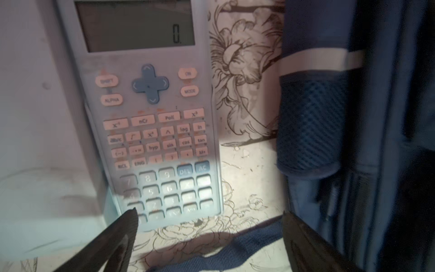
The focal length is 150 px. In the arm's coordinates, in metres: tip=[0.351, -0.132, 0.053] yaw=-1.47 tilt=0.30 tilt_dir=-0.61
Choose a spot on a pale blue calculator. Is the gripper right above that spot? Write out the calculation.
Pale blue calculator: at (151, 132)
Where the gripper would land: (201, 195)
Offset right in the image ≈ -0.032 m
Offset up in the image ≈ 0.048 m
Image right, in the arm's axes = (cos(yaw), sin(yaw)) = (cos(-1.47), sin(-1.47)) = (0.101, -0.995)
Image up, in the arm's axes = (-sin(yaw), cos(yaw)) = (0.995, 0.101)
Move = offset right × image right + offset up × image up = -0.032 × (0.101, -0.995) + 0.048 × (0.995, 0.101) = (0.045, 0.037) m
Goal = tip + move = (0.351, -0.132) + (0.045, 0.037) = (0.396, -0.095) m
Distance to move = √(0.045² + 0.037²) = 0.058 m
Lined up (within 0.02 m)? 0.058 ≥ 0.02, so no
